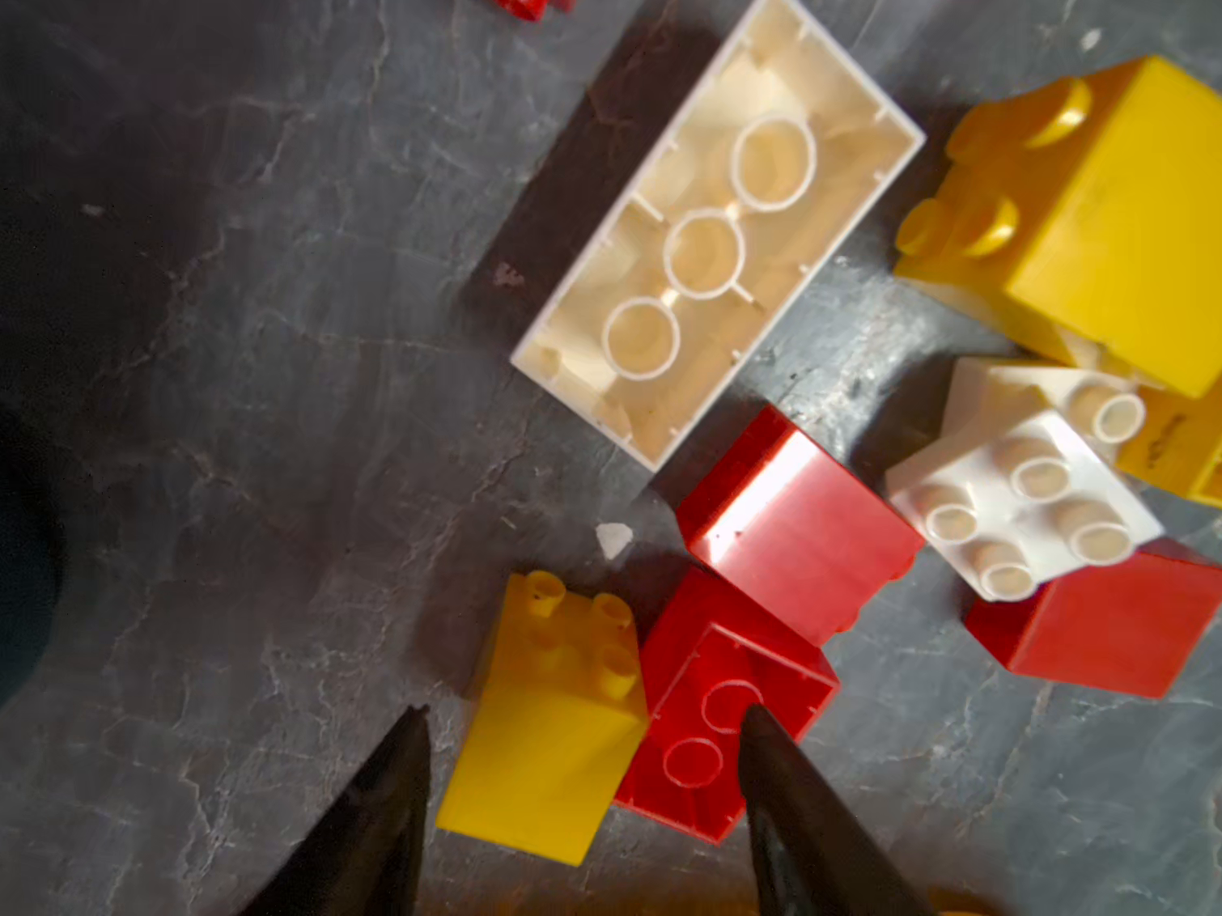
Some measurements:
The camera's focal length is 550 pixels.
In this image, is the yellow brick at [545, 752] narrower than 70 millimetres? Yes.
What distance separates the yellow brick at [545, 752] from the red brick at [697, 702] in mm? Somewhere around 34 millimetres.
